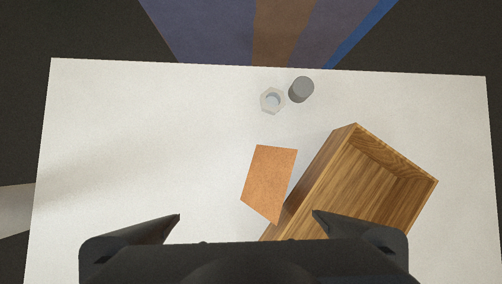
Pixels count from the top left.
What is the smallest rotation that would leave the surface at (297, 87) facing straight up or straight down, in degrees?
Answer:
1
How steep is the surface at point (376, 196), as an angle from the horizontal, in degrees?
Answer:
0
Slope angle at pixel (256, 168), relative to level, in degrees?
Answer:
63
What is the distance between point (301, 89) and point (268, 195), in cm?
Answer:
17.0
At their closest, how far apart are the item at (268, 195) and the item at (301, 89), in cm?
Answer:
8.8
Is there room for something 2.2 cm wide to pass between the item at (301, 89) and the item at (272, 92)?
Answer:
No
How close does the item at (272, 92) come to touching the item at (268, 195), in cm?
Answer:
5.5
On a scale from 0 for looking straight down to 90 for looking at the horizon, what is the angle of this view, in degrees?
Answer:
6
